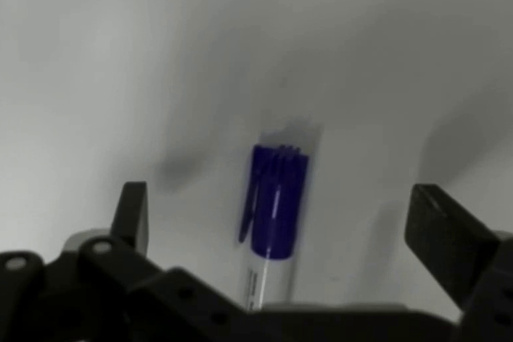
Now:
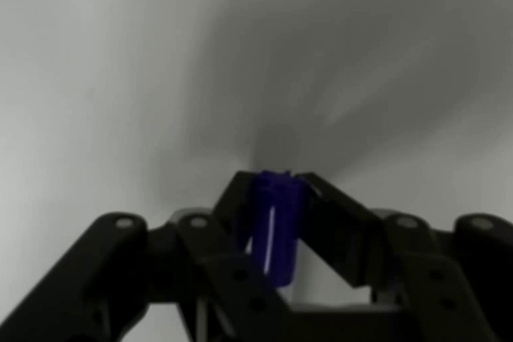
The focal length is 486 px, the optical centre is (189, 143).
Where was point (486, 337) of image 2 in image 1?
on the gripper
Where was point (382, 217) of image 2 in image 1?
on the gripper
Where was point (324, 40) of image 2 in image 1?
out of view
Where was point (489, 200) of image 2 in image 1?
out of view
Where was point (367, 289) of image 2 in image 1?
on the gripper
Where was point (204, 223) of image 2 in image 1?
on the gripper
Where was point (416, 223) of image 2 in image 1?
on the gripper
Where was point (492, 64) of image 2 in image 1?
out of view
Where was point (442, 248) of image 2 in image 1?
on the gripper
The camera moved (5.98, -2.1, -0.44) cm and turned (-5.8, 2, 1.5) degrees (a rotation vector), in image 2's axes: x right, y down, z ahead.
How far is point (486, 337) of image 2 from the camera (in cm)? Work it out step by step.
Match in image 1: it moves with the camera, so can't triangulate
Depth by eye: about 7.8 cm
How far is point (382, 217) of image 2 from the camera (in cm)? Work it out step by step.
Match in image 1: it moves with the camera, so can't triangulate
Depth by eye: about 12.6 cm
